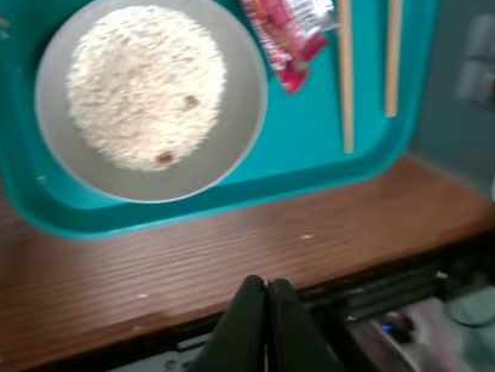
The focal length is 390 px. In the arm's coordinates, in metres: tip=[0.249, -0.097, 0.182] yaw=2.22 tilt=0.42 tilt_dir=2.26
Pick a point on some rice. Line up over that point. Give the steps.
Rice: pixel (147, 76)
Spot straight below the gripper: (151, 99)
Gap right in the picture ≈ -0.001 m
Gap up in the picture ≈ 0.013 m
Picture right, in the arm's axes = (cos(yaw), sin(yaw)) = (cos(2.22), sin(2.22)) = (-0.605, 0.797)
Picture up, in the arm's axes = (-sin(yaw), cos(yaw)) = (-0.797, -0.605)
Move = gap right × picture right + gap up × picture up = -0.001 × (-0.605, 0.797) + 0.013 × (-0.797, -0.605) = (-0.010, -0.009) m
Goal = tip + move = (0.249, -0.097) + (-0.010, -0.009) = (0.239, -0.106) m
Distance to move = √((-0.010)² + (-0.009)²) = 0.013 m
Lined up before moving (within 0.02 m)? 0.013 < 0.02, so yes
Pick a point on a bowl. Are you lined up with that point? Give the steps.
Bowl: pixel (191, 176)
Spot straight below the gripper: (151, 99)
Gap right in the picture ≈ 0.016 m
Gap up in the picture ≈ -0.046 m
Picture right, in the arm's axes = (cos(yaw), sin(yaw)) = (cos(2.22), sin(2.22)) = (-0.605, 0.797)
Picture up, in the arm's axes = (-sin(yaw), cos(yaw)) = (-0.797, -0.605)
Move = gap right × picture right + gap up × picture up = 0.016 × (-0.605, 0.797) + (-0.046) × (-0.797, -0.605) = (0.027, 0.041) m
Goal = tip + move = (0.249, -0.097) + (0.027, 0.041) = (0.276, -0.056) m
Distance to move = √(0.027² + 0.041²) = 0.049 m
Lined up (within 0.02 m)? 0.049 ≥ 0.02, so no
